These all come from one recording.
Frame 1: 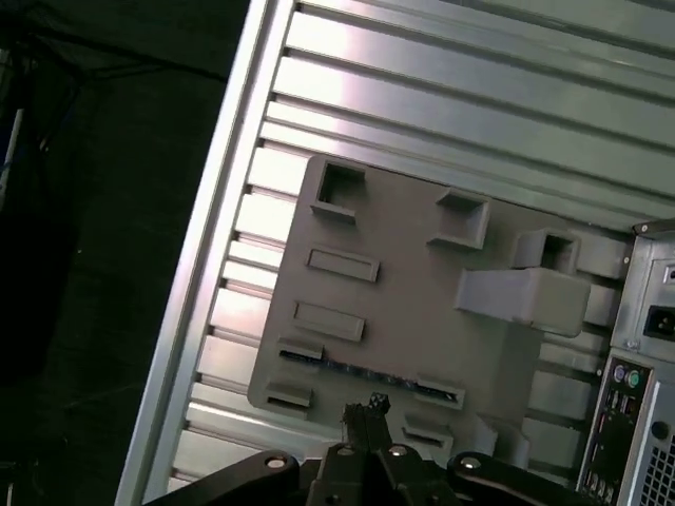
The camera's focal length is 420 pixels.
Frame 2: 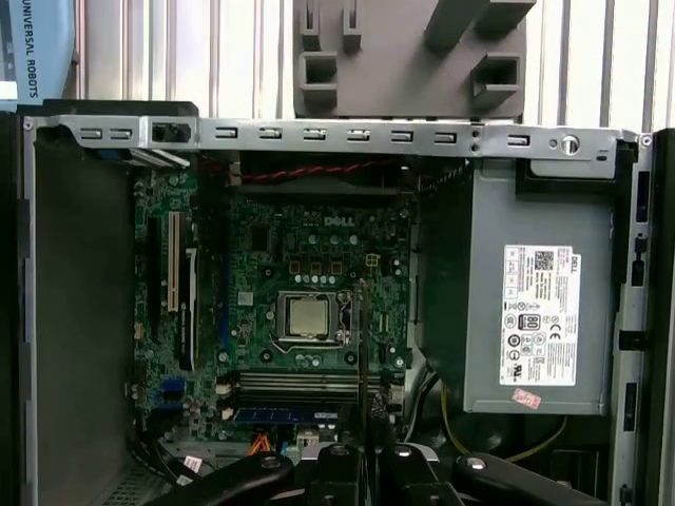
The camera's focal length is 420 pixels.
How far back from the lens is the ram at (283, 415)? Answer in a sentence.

From where the picture was taken, the ram at (283, 415) is about 355 millimeters away.

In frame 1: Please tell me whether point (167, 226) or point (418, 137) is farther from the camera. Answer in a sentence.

Comparing point (418, 137) and point (167, 226), the more distant object is point (167, 226).

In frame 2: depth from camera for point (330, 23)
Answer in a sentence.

The camera is separated from point (330, 23) by 365 millimeters.

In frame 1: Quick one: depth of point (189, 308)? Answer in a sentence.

The distance from the camera to point (189, 308) is 344 millimeters.

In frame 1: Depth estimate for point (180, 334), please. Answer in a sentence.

The range from the camera to point (180, 334) is 342 millimeters.

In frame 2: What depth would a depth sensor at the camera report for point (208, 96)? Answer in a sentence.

The picture puts point (208, 96) at a depth of 374 millimeters.

